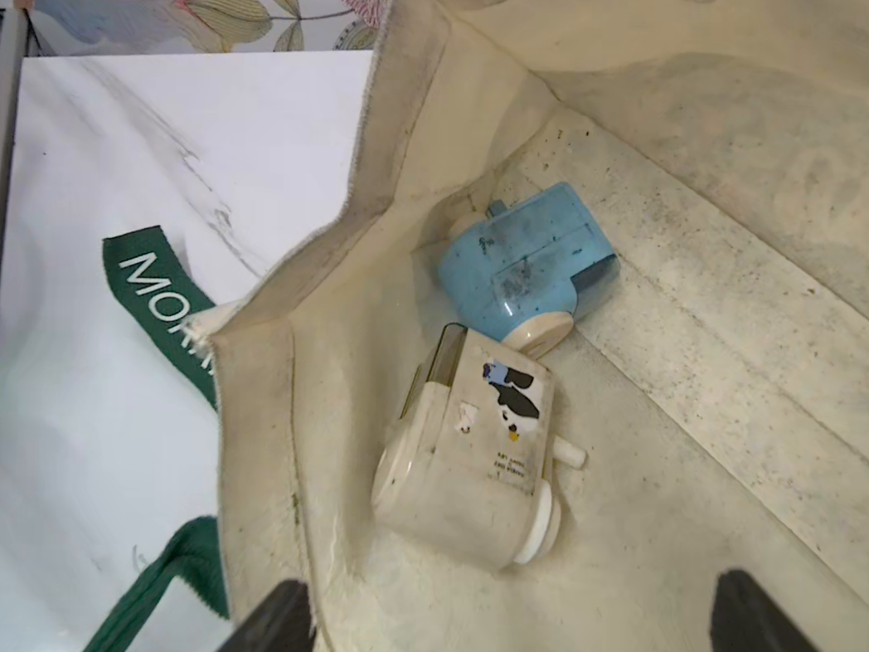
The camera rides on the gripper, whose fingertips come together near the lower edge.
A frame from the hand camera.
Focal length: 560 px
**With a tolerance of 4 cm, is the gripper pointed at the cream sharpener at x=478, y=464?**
nope

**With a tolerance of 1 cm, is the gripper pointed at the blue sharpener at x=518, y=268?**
nope

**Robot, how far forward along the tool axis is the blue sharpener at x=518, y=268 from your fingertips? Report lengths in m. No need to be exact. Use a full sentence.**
The axial distance from the jaws to the blue sharpener at x=518, y=268 is 0.20 m.

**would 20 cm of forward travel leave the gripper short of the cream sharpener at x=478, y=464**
nope

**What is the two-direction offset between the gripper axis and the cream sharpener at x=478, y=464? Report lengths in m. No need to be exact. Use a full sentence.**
The sideways and vertical offset from the gripper's axis to the cream sharpener at x=478, y=464 is 0.01 m left and 0.07 m down.

